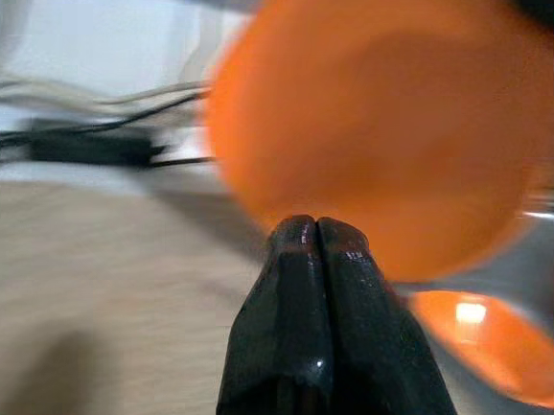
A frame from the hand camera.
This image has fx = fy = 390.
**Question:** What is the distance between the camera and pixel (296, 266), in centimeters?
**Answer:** It's about 7 centimeters away.

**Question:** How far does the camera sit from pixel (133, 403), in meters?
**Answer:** It's 0.15 meters away.

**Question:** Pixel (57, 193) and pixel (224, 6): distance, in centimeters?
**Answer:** ~27 centimeters

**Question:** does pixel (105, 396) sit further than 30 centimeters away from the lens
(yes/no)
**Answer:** no

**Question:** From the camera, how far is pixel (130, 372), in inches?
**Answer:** Roughly 7 inches from the viewpoint.

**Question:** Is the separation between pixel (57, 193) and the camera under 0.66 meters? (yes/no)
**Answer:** yes

